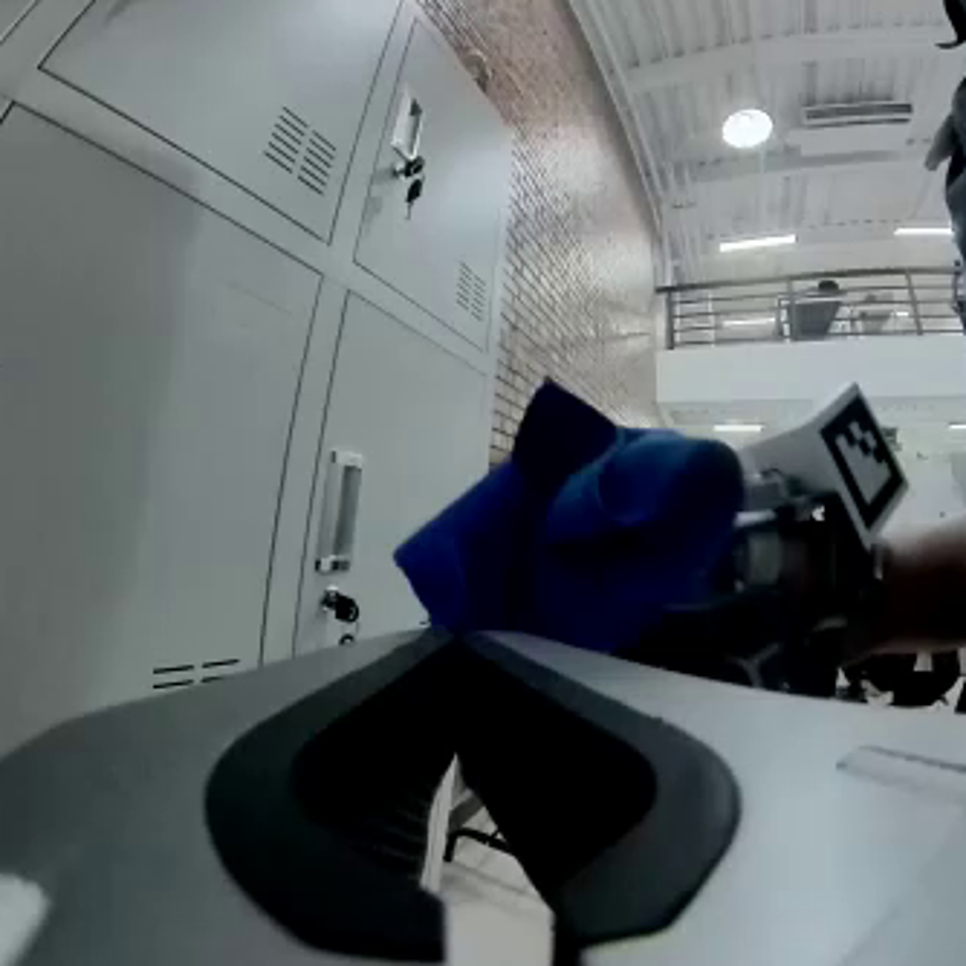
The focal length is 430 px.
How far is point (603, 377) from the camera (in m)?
2.77
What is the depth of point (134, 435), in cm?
23.4
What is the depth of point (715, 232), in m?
4.85
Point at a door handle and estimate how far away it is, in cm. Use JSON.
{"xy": [342, 467], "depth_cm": 38.1}
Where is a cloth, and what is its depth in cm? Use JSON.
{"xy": [600, 527], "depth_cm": 13.0}
